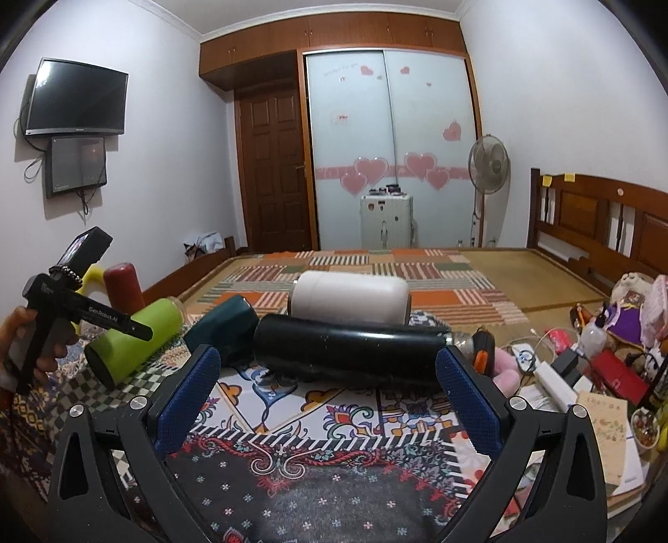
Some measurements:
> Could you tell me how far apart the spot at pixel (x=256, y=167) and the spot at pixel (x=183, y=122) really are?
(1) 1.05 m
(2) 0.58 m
1
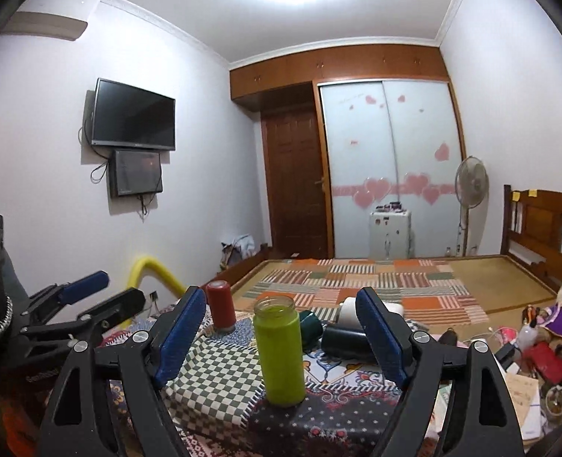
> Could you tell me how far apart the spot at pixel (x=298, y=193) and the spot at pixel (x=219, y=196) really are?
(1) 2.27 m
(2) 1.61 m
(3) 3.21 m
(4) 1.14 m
4
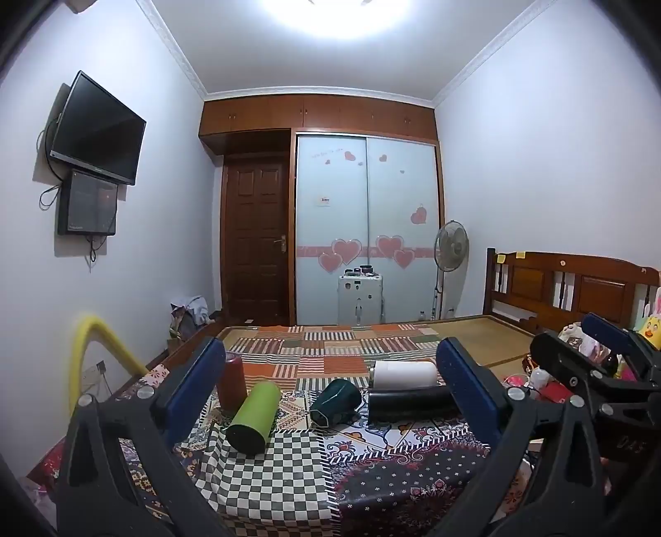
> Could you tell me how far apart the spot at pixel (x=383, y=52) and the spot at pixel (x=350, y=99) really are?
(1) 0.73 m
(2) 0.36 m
1
